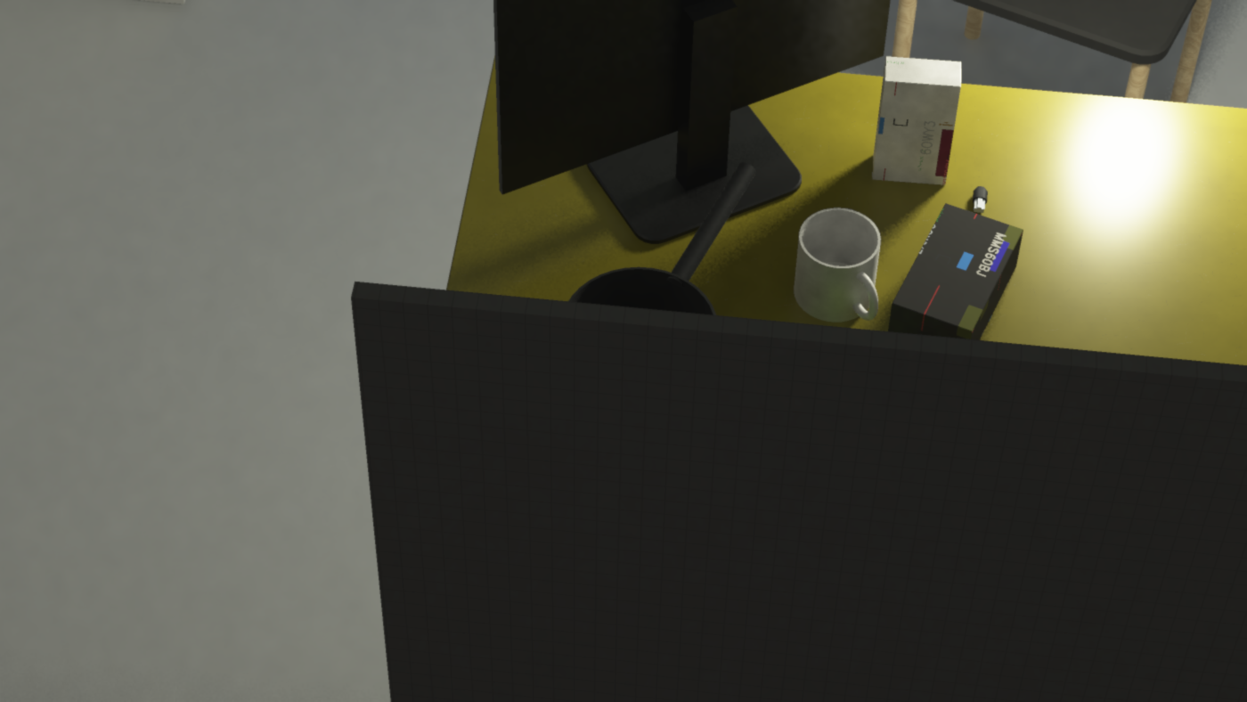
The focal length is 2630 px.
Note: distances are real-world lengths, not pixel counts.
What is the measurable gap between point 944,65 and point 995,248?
22.3 cm

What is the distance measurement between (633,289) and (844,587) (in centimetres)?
44.9

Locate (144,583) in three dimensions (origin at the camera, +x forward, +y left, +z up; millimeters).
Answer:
(3844, 701, -340)

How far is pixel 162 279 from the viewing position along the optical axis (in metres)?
4.224

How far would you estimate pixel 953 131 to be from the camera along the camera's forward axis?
3050mm

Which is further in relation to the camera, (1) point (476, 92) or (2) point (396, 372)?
(1) point (476, 92)

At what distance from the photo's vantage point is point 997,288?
9.686 ft

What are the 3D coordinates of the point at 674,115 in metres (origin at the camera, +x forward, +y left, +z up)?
(3.028, -0.059, 0.272)

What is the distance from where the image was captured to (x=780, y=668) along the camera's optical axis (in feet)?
9.204

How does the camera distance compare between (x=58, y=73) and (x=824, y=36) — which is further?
(x=58, y=73)

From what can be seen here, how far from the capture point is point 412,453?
258.7 cm

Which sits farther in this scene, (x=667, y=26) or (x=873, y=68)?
(x=873, y=68)

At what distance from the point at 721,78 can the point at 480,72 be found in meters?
1.612

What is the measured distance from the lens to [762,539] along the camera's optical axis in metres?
2.631

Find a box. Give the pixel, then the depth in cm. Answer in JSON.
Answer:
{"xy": [916, 120], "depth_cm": 304.2}

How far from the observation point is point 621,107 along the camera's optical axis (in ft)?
9.752

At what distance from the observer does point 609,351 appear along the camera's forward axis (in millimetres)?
2434

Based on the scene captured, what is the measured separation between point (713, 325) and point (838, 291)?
56.3 centimetres
